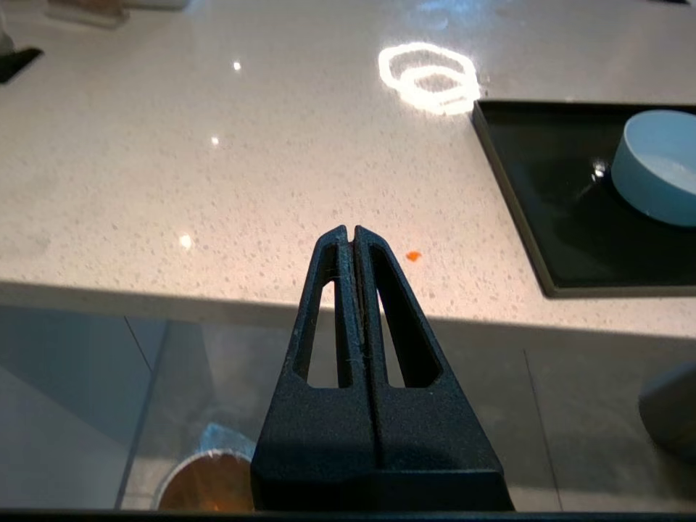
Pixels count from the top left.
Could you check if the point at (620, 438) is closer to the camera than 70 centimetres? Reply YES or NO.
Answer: NO
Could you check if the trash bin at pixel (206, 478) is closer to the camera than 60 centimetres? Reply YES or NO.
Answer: NO
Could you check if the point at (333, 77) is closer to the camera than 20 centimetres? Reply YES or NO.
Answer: NO
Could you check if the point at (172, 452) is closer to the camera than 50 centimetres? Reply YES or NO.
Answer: NO
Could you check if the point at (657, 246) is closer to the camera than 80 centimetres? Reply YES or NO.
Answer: YES
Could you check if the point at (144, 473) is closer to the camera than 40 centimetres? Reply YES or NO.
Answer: NO
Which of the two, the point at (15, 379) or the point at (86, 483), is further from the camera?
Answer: The point at (86, 483)
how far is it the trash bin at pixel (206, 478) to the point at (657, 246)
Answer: 70.9 centimetres
